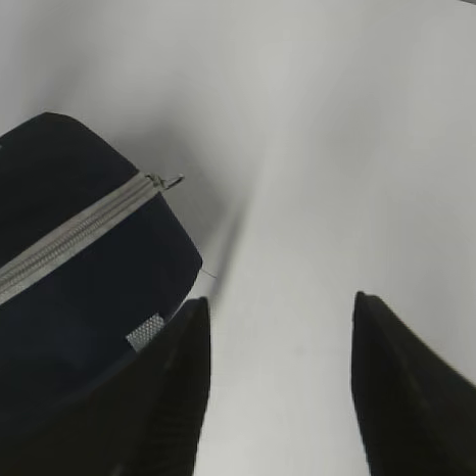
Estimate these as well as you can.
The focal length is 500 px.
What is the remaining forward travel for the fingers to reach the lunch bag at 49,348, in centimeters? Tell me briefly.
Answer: 11.3 cm forward.
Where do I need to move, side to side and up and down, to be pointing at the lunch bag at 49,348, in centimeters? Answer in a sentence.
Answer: The offset is 11.6 cm left and 9.1 cm down.
